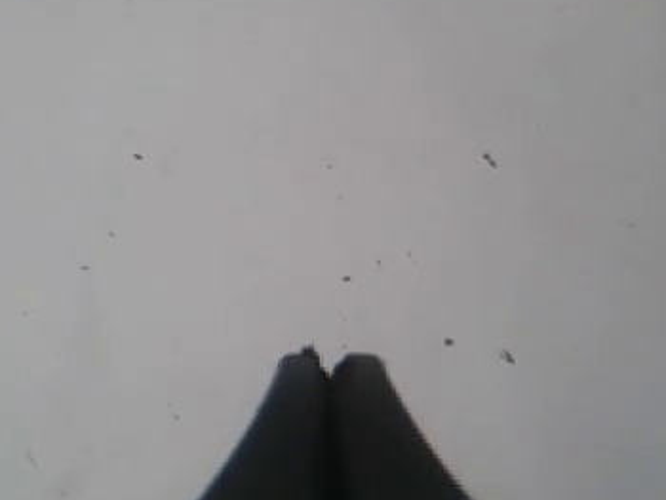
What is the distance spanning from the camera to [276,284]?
29.5 centimetres

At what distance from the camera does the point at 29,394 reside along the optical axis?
28.9cm

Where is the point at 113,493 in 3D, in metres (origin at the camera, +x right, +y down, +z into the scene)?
(-0.060, 0.066, 0.262)

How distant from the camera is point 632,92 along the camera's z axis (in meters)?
0.316

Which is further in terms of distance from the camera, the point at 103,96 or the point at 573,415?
the point at 103,96

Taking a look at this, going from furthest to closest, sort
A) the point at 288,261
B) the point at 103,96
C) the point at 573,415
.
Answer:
the point at 103,96 > the point at 288,261 > the point at 573,415

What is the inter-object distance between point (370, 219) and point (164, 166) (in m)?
0.085

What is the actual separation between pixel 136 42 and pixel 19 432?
0.598 feet

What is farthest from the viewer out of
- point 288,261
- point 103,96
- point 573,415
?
point 103,96

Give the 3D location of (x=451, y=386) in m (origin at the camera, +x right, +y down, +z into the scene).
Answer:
(0.032, 0.037, 0.261)

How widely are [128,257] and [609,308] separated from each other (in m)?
0.155

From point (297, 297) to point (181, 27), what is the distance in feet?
0.529

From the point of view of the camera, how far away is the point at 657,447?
23.9 cm

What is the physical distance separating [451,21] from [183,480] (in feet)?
0.657

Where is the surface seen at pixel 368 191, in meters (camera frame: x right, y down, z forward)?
(0.012, -0.020, 0.312)

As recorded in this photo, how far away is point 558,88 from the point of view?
32.4 centimetres

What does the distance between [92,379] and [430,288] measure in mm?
106

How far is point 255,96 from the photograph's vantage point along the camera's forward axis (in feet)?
1.164

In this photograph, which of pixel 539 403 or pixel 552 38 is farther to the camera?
pixel 552 38

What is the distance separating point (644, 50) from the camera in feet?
1.073

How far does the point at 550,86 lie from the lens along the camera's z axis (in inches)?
12.81

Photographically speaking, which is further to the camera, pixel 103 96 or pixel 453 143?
pixel 103 96

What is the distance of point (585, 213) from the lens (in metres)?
0.288
